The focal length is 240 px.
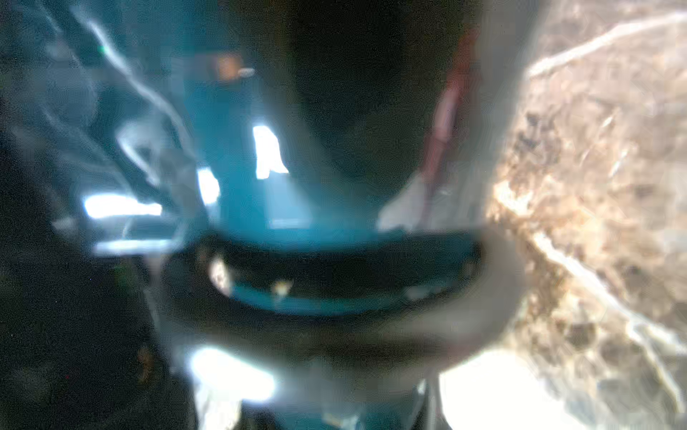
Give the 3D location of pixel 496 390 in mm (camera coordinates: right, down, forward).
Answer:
(65, 69, 101)

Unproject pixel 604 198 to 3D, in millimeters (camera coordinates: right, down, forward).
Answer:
(88, -5, 80)

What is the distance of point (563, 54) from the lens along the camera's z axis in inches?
3.32

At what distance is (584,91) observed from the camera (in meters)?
0.08

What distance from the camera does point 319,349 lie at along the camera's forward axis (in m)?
0.05

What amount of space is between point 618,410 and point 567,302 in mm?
35

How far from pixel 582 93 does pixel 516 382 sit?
104 millimetres

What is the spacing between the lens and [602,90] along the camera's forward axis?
0.08 metres

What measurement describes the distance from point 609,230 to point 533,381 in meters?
0.06

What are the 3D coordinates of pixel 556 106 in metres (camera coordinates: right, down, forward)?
(0.077, -0.036, 0.086)

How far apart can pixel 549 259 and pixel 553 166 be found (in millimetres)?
32

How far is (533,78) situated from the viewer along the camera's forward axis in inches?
3.51

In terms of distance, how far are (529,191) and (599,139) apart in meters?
0.02

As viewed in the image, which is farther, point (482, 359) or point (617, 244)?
point (482, 359)

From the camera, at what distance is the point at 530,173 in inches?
3.58

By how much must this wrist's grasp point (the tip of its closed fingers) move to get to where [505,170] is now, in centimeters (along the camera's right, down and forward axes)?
(6.4, -6.7, 0.0)

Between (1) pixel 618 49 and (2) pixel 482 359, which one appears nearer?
(1) pixel 618 49

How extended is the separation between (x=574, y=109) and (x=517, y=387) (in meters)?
0.10

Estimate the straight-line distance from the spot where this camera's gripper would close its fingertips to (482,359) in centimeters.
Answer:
6.1

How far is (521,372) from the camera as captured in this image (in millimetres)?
96

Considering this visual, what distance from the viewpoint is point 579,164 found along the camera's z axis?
0.273 feet

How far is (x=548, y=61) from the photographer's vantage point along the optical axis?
0.09 m
